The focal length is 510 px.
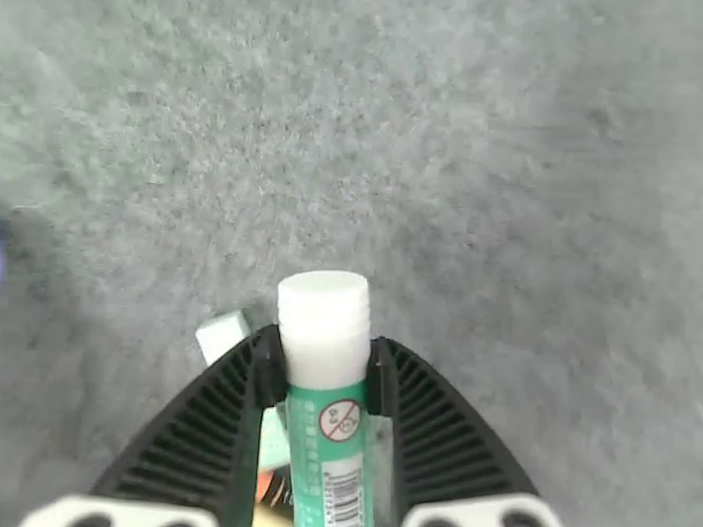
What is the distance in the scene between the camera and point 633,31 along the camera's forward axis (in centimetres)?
21.8

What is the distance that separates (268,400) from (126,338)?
107 mm

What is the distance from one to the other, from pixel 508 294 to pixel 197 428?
0.516ft

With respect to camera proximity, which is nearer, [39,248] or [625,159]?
[39,248]

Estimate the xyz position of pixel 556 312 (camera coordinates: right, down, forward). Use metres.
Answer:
(0.089, 0.021, 0.222)

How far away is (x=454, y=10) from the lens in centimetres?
20.6

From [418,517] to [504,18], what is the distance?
0.199 metres

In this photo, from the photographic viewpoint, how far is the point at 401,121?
20.6cm

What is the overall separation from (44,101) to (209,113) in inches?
2.23

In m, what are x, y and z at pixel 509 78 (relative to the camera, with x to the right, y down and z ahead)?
(0.065, -0.076, 0.211)

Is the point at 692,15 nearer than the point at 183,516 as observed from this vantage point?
No

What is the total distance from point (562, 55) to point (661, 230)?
0.088m

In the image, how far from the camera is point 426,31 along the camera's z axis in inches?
8.06

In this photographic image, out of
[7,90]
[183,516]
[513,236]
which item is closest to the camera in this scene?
[183,516]

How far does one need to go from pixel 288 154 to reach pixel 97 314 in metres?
0.093

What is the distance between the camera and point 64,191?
0.188 metres

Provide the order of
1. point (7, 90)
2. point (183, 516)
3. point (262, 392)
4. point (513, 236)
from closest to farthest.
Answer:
point (183, 516), point (262, 392), point (7, 90), point (513, 236)

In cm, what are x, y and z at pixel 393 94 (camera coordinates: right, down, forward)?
(1.7, -6.7, 20.5)

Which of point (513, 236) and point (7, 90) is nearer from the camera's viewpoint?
point (7, 90)

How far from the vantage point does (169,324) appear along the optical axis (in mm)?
198

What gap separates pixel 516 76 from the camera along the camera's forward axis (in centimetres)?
21.2

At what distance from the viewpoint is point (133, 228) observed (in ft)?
0.633

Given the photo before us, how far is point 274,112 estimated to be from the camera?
0.198m
